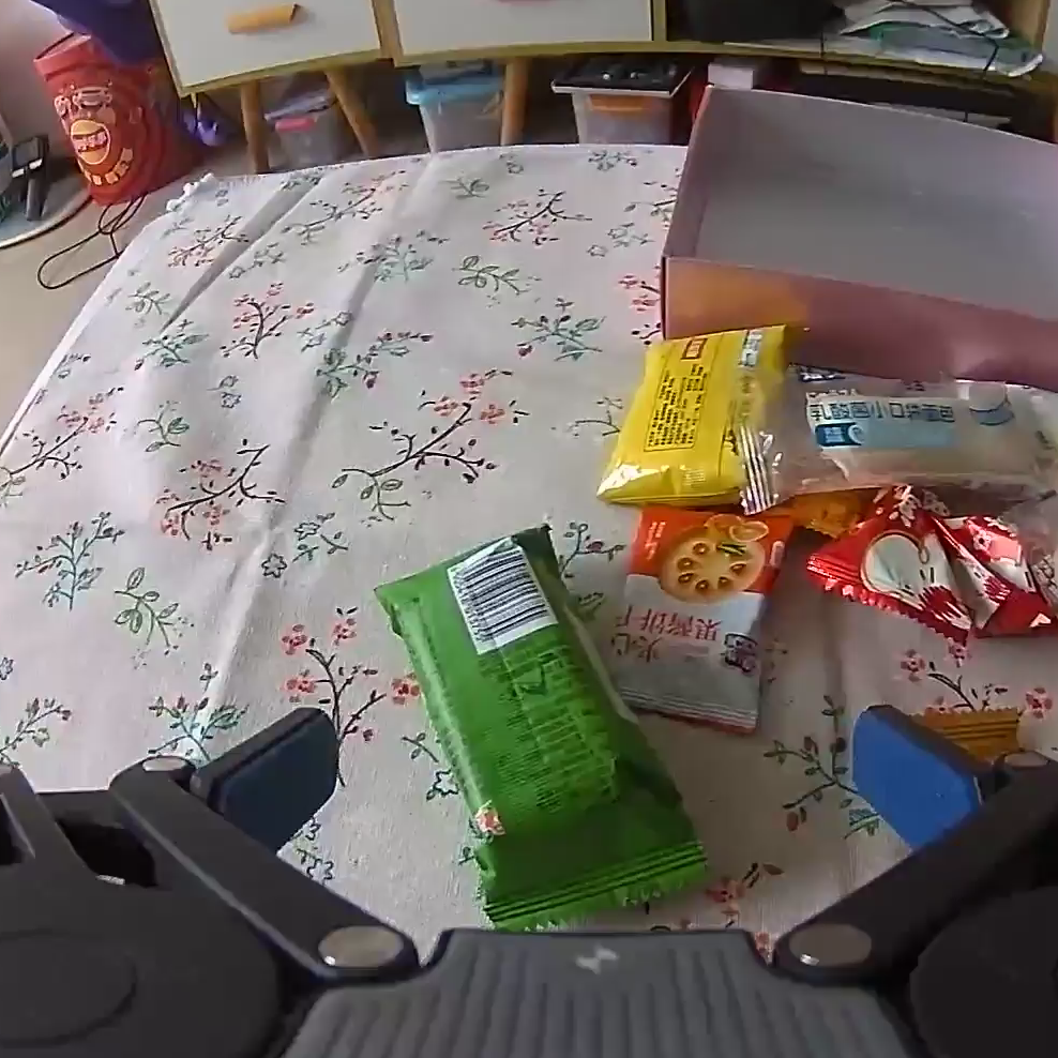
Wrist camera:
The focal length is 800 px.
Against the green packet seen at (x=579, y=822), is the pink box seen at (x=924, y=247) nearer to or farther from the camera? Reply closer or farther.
Farther.
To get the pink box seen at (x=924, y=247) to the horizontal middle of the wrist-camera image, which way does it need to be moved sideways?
Left.
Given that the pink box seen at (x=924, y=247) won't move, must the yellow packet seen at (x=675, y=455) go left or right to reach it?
Right.
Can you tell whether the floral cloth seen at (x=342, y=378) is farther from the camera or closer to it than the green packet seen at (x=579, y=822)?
Farther.
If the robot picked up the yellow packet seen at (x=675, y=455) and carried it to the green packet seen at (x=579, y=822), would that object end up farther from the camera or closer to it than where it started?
Closer.
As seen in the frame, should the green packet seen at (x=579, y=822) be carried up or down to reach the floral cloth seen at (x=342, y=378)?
Up.
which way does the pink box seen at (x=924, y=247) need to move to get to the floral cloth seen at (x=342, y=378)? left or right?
Left.
